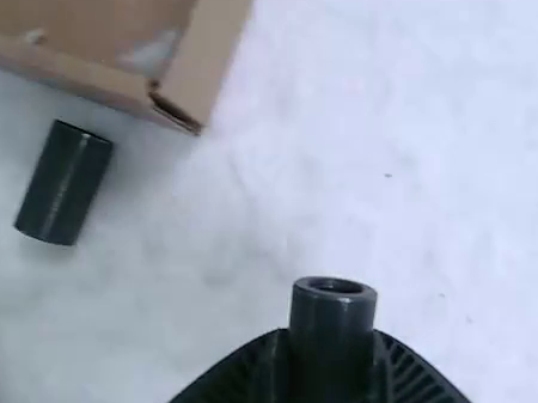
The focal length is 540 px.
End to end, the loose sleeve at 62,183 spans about 0.034 m.
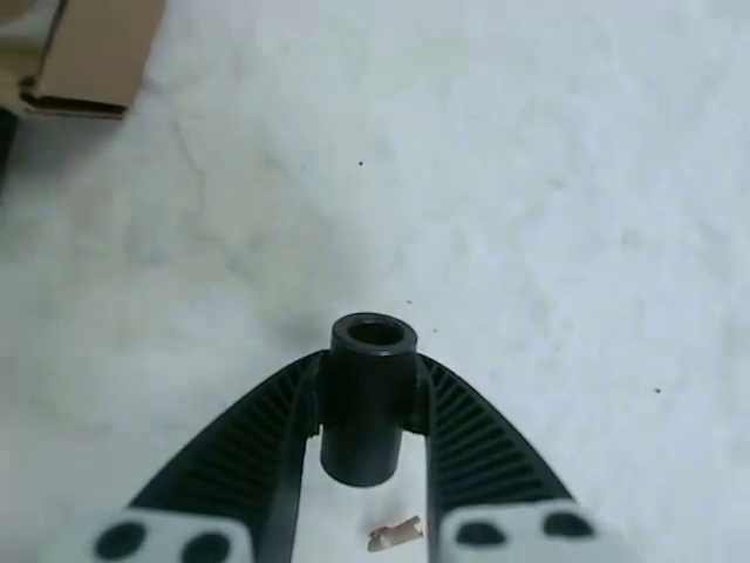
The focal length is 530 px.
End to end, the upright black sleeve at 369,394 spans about 0.040 m.
